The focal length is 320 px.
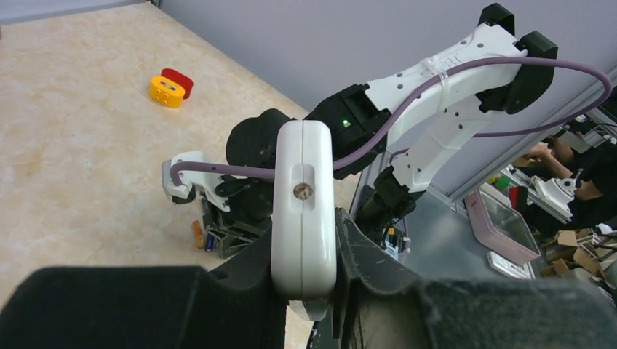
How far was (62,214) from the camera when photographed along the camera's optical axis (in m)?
0.393

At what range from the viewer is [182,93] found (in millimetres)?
606

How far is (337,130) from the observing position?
1.099 feet

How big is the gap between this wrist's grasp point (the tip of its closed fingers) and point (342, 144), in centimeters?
18.7

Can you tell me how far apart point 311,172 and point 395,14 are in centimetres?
75.9

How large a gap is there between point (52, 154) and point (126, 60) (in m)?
0.282

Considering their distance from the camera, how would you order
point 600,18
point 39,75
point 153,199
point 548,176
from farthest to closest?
point 548,176, point 600,18, point 39,75, point 153,199

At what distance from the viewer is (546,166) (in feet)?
4.426

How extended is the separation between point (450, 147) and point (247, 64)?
2.072 ft

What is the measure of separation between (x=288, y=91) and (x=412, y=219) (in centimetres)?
49.0

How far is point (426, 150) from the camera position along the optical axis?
1.703 ft

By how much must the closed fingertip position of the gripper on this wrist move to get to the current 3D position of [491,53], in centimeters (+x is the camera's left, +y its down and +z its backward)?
(-19.9, -15.5, -19.9)

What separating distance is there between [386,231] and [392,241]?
2.4 cm

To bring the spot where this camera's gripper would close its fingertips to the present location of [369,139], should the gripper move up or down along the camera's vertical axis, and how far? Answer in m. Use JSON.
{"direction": "up", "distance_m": 0.057}

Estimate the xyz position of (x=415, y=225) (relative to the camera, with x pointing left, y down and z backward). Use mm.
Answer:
(-246, 125, -763)

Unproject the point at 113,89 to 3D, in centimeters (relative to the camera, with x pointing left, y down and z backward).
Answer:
(36.3, -15.4, -56.5)

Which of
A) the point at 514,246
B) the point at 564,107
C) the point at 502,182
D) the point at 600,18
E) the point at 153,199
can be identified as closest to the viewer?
the point at 153,199

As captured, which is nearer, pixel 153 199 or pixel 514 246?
pixel 153 199

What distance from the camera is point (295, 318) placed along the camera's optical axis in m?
0.461

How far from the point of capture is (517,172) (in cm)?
128.5

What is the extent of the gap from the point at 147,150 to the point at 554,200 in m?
1.421

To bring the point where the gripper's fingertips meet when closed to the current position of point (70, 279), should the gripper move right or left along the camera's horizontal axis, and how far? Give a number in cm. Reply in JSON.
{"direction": "left", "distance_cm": 2.6}

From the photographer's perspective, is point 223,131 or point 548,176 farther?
point 548,176

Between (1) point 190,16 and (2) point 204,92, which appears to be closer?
(2) point 204,92

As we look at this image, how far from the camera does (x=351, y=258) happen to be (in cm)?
8.9

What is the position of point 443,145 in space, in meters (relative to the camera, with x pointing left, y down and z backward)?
(-0.204, -0.045, -0.492)

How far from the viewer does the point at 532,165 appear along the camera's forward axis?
4.590ft
